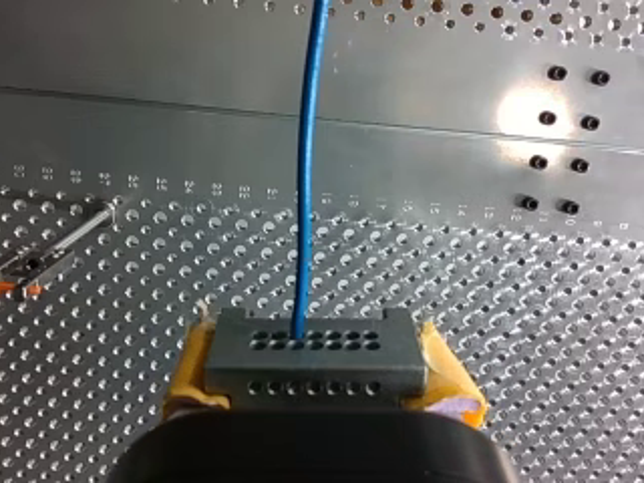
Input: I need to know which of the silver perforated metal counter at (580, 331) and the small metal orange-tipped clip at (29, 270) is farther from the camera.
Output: silver perforated metal counter
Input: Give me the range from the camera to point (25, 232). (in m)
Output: 0.441
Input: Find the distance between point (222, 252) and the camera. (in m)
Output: 0.450
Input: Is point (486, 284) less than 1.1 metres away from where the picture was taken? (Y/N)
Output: Y
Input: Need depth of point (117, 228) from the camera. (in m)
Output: 0.444
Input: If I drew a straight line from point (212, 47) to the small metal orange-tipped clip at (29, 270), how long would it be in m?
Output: 0.192
